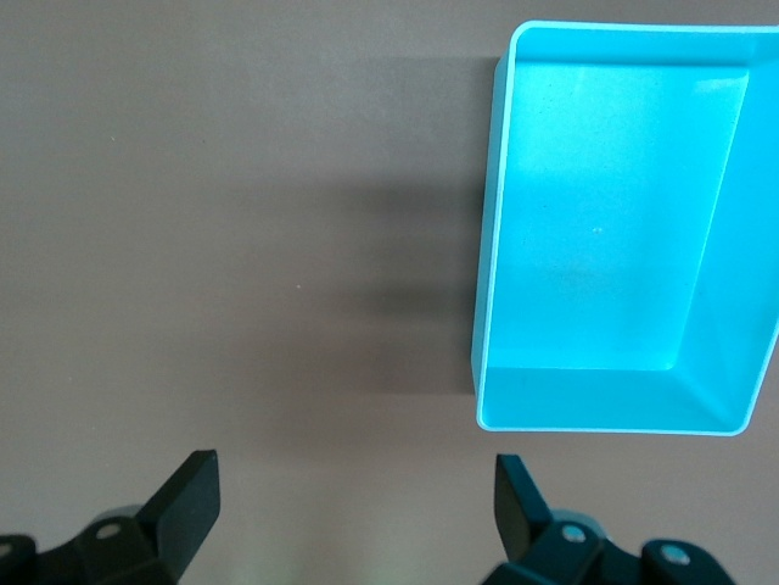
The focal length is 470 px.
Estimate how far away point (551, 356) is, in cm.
50.2
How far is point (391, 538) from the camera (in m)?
0.591
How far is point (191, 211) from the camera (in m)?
0.457
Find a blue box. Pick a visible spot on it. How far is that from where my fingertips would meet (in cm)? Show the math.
Where the fingertips would meet: pixel (361, 466), depth ≈ 16.4 cm
Blue box: pixel (628, 291), depth ≈ 47.8 cm
Forward = object depth - fingertip depth = 47.8 - 16.4 = 31.4 cm
Right of the fingertips ≈ 25.2 cm
Down from the fingertips ≈ -6.2 cm
Total distance = sqrt(forward^2 + right^2 + down^2) = sqrt(31.4^2 + 25.2^2 + (-6.2)^2) = 40.7 cm
